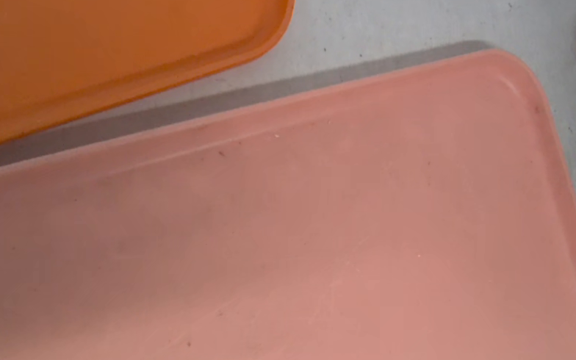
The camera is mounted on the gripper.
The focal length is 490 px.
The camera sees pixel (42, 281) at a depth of 186 millimeters.
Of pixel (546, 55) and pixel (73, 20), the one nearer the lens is pixel (73, 20).
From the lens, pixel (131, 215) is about 204 millimeters away.
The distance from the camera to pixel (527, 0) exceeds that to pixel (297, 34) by 71 millimeters.
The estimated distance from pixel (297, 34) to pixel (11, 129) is 133 millimeters.
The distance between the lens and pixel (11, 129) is 192 millimeters.
